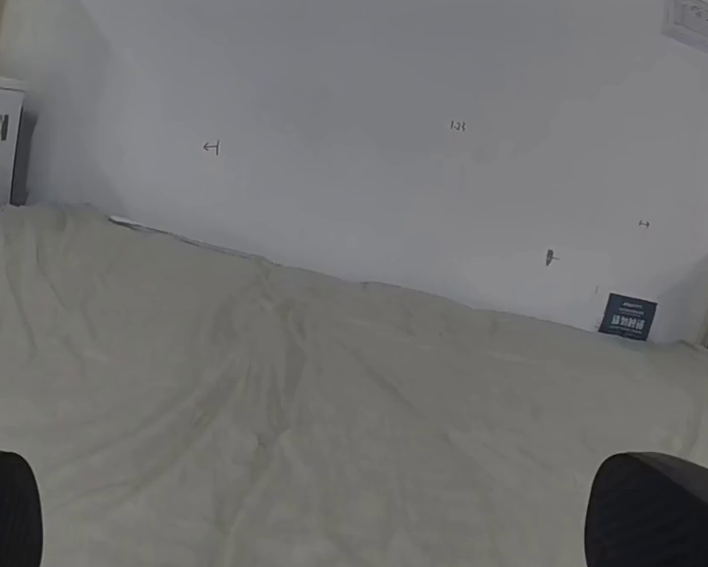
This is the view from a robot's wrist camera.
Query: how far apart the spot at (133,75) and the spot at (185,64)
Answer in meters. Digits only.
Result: 0.171
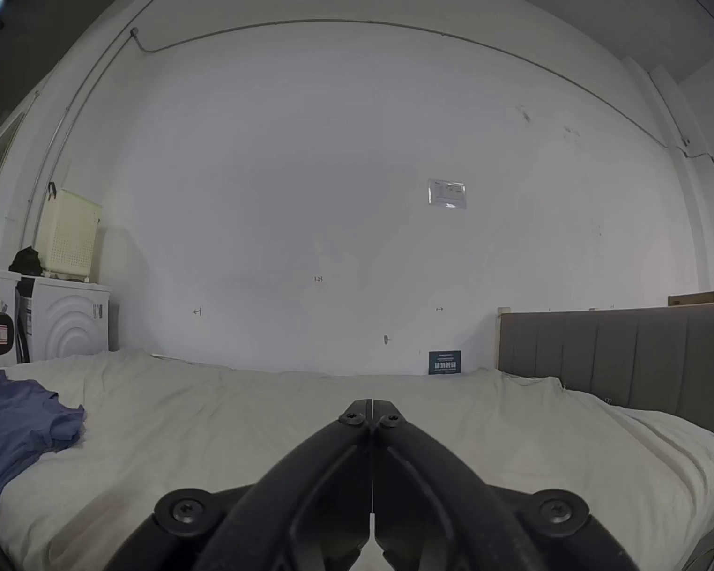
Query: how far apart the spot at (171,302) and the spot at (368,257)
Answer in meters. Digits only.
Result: 1.101
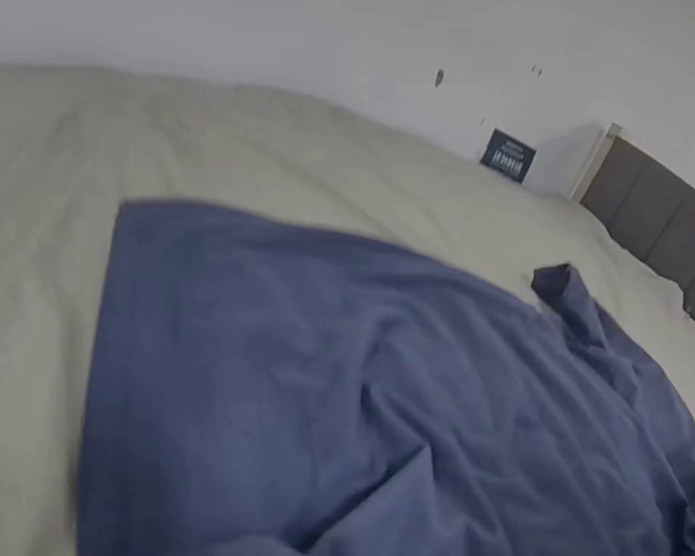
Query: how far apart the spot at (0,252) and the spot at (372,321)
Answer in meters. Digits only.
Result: 0.253
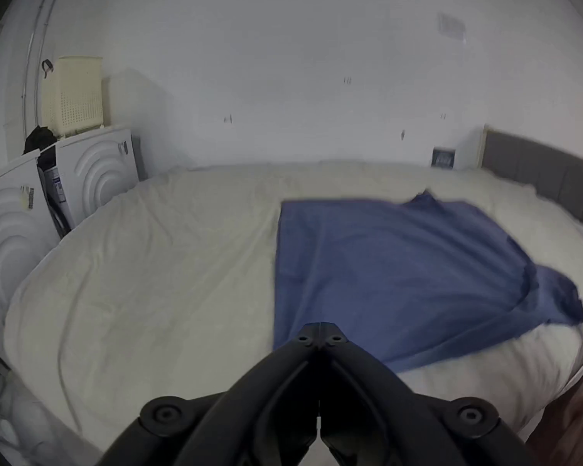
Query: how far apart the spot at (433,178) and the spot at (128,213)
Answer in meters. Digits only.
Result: 1.205
